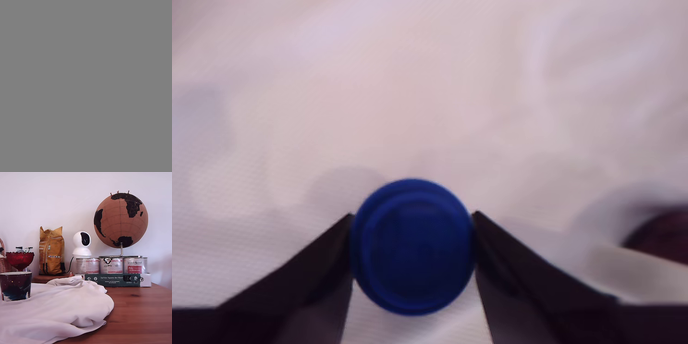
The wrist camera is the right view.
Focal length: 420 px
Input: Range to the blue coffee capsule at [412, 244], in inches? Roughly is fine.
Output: 4 in, roughly.
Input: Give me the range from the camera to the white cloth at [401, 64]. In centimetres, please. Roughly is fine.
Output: Roughly 19 cm from the viewpoint.
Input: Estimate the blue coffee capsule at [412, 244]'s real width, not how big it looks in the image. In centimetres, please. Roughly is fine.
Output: I'd put it at 3 cm.
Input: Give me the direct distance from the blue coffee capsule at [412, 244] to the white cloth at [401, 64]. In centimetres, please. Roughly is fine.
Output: The distance is about 10 cm.
